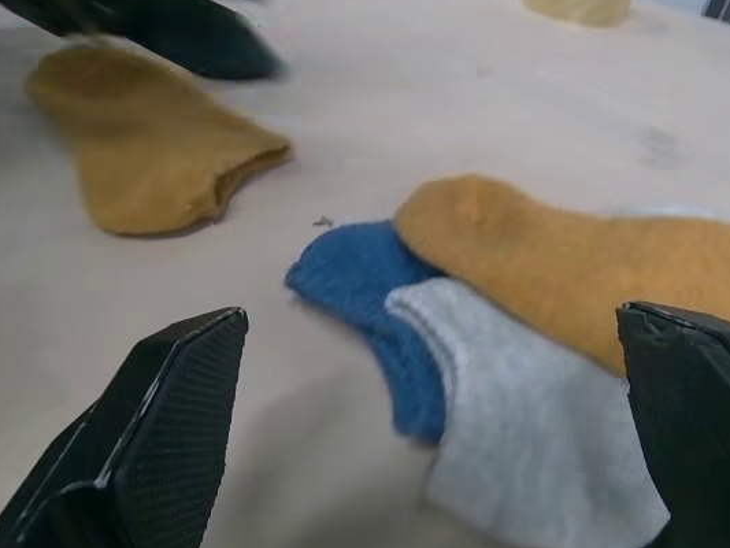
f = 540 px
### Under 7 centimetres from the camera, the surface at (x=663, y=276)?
no

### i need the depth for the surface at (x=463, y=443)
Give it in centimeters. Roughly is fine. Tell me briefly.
Roughly 12 centimetres.

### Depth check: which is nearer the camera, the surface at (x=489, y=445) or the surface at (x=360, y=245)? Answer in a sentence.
The surface at (x=489, y=445) is the nearer one.

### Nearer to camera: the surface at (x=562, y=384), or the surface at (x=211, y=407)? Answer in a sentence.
The surface at (x=211, y=407) is nearer.

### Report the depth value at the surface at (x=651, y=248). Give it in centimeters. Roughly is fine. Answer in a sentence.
It's 17 centimetres away.

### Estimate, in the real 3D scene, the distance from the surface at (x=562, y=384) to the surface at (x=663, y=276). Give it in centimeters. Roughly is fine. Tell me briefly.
Estimated: 5 centimetres.

